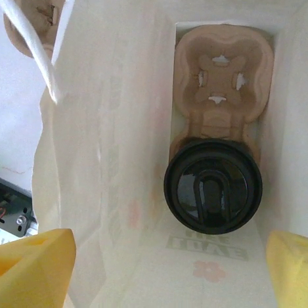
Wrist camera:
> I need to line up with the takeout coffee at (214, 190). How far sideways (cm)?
3.8 cm to the right
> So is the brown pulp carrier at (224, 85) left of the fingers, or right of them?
right
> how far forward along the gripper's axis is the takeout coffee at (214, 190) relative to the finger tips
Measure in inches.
4.5 in
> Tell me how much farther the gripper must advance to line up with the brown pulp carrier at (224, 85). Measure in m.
0.258 m
